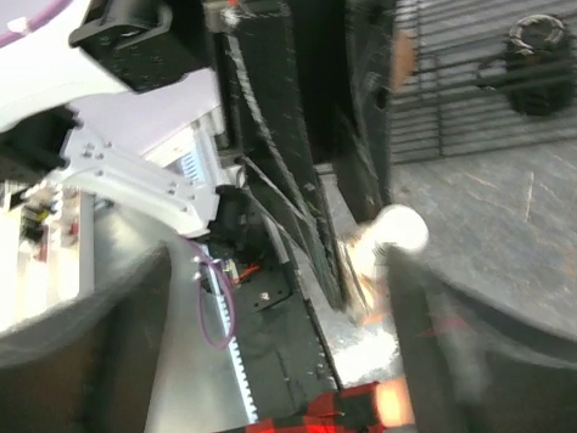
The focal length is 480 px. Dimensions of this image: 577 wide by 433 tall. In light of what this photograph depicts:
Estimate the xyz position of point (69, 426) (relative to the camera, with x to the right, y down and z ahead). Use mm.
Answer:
(-34, 33, 75)

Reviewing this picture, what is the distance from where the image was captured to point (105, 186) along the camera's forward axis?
0.514 metres

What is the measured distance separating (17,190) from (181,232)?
612mm

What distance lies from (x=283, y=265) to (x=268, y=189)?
48.7 cm

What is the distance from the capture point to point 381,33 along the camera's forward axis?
177 millimetres

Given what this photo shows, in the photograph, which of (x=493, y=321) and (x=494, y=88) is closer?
(x=493, y=321)

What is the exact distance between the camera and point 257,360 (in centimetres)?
66.5

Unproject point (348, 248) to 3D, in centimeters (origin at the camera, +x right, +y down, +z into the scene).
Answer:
(2.3, 1.2, 18.4)

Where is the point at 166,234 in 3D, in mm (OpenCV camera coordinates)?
(-213, 30, 831)

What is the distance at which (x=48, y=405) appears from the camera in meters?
0.068

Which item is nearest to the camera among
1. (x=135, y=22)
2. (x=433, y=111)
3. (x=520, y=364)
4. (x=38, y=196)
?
(x=520, y=364)

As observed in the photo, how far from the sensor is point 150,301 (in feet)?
0.383

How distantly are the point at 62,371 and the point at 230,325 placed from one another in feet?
2.118

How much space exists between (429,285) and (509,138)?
1.946ft

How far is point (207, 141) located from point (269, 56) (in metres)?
0.722

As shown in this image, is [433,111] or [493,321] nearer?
[493,321]

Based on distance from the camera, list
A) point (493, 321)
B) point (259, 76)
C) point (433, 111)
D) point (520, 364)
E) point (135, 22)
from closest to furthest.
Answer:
point (520, 364) → point (493, 321) → point (259, 76) → point (135, 22) → point (433, 111)

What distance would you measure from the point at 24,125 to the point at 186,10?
261 mm

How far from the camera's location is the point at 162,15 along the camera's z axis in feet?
0.854

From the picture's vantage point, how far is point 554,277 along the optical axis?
0.544 metres

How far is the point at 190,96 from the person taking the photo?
86.9 centimetres

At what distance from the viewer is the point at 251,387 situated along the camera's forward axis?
654mm

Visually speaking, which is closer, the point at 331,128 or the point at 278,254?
the point at 331,128
